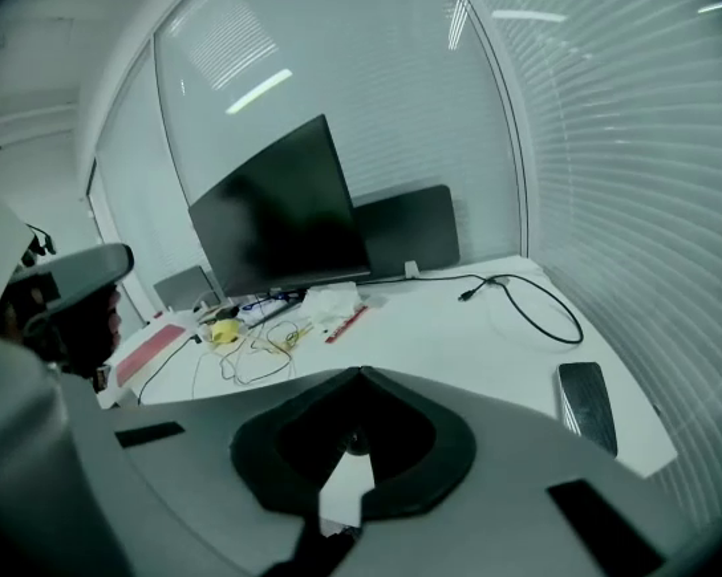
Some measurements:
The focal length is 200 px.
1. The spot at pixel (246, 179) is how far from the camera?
Maybe 426 millimeters.
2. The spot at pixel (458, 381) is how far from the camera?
Maybe 289 millimeters.
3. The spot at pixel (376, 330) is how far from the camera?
Maybe 457 millimeters.
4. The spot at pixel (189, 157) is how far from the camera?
Maybe 592 millimeters.
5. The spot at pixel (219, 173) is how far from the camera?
Maybe 608 millimeters.
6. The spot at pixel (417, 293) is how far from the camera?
Maybe 531 millimeters.
